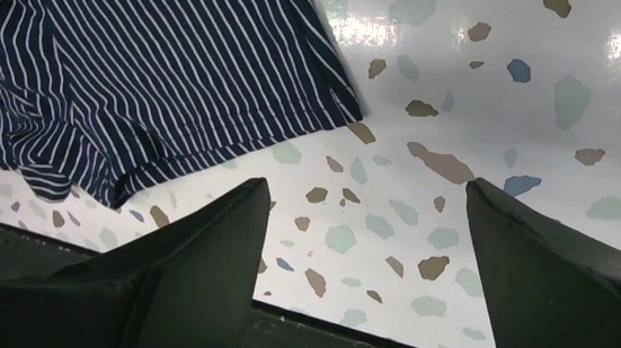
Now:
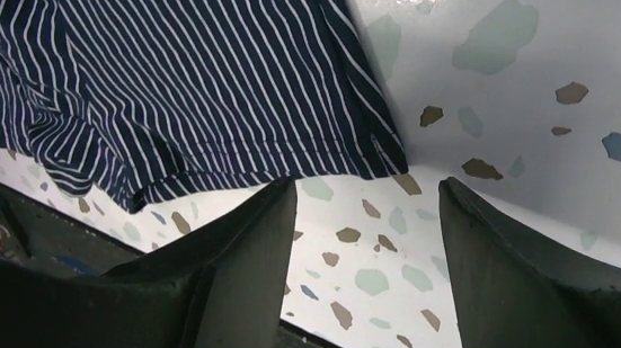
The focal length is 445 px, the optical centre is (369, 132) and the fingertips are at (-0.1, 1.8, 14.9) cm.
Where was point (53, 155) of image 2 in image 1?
[36, 156]
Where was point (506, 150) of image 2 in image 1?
[438, 88]
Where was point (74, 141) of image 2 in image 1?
[56, 142]
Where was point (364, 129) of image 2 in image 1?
[323, 85]
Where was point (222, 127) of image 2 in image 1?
[200, 107]
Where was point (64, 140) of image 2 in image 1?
[46, 141]
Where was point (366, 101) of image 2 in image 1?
[324, 60]
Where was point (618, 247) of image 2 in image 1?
[532, 159]
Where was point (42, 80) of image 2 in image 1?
[27, 84]
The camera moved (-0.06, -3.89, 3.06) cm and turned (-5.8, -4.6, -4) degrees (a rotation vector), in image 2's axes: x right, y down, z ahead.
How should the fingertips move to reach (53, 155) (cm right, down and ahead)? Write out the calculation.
Same point in image 1: (36, 156)
Lens distortion: small
Without the rotation = (36, 156) rotated by (5.8, 4.6, 4) degrees = (89, 90)
Parallax in y = 90 - 155 = -65 px
Pixels from centre = 90 - 132 = -42 px
Depth = (focal length * move down - pixels from centre * move ahead) / parallax = (445 * (-3.89) - (-42) * 3.06) / (-65) = (-1731.05 - (-128.52)) / (-65) = -1602.53 / (-65) = 24.7 cm
Right of the camera: about -17.8 cm
Down from the camera: about 1.3 cm
From the fingertips = (right, down, depth) - fingertips = (-17.8, 1.3, 24.7) - (-0.1, 1.8, 14.9) = (-17.7, -0.5, 9.8) cm
Would the fingertips close on that exact spot? no
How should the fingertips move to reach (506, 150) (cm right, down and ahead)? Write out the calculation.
Same point in image 1: (438, 88)
Lens distortion: small
Without the rotation = (438, 88) rotated by (5.8, 4.6, 4) degrees = (481, 47)
Parallax in y = 47 - 150 = -103 px
Pixels from centre = 47 - 132 = -85 px
Depth = (focal length * move down - pixels from centre * move ahead) / parallax = (445 * (-3.89) - (-85) * 3.06) / (-103) = (-1731.05 - (-260.1)) / (-103) = -1470.95 / (-103) = 14.3 cm
Right of the camera = (x - centre x) * depth / focal length = (506 - 369) * 14.3 / 445 = 4.4 cm
Down from the camera = (y - centre y) * depth / focal length = (150 - 132) * 14.3 / 445 = 0.6 cm
From the fingertips = (right, down, depth) - fingertips = (4.4, 0.6, 14.3) - (-0.1, 1.8, 14.9) = (4.5, -1.2, -0.6) cm
Would the fingertips close on that exact spot? maybe
